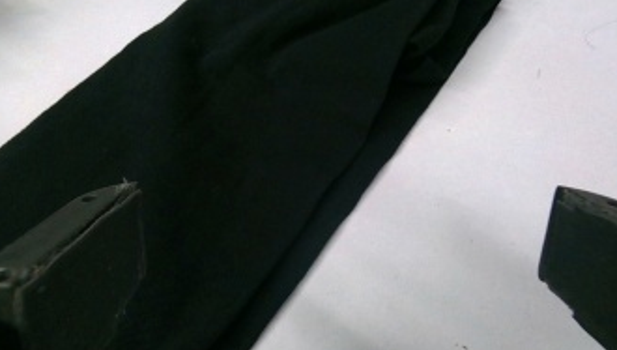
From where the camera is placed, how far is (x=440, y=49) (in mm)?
229

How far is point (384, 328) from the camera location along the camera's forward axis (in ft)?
0.49

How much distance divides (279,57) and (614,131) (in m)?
0.17

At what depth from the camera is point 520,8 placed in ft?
0.81

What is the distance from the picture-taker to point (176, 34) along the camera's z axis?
0.27m

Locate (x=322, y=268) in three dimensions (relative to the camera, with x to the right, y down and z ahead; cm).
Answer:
(0.6, 3.8, 16.9)

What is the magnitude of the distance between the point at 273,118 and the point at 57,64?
0.686 ft

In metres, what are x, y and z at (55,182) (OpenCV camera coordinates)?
(-0.140, 0.004, 0.220)

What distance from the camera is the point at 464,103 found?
209 mm

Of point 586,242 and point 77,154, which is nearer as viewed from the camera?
point 586,242

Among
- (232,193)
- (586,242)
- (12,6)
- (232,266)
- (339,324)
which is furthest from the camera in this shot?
(12,6)

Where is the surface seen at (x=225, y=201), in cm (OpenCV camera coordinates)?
(-4.0, 1.2, 19.4)

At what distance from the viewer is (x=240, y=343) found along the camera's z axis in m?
0.16

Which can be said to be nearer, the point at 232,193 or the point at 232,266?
the point at 232,266

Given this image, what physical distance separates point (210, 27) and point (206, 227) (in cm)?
15.6

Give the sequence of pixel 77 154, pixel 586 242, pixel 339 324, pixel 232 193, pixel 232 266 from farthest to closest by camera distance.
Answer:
pixel 77 154 > pixel 232 193 > pixel 232 266 > pixel 339 324 > pixel 586 242

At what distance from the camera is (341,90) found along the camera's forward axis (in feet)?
0.73

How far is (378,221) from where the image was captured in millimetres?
177

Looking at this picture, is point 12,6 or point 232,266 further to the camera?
point 12,6

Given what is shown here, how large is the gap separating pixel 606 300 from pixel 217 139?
18.1 cm

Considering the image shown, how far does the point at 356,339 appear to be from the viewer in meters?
0.15

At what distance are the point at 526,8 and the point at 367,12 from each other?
97 mm

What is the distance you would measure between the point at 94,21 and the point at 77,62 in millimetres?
63
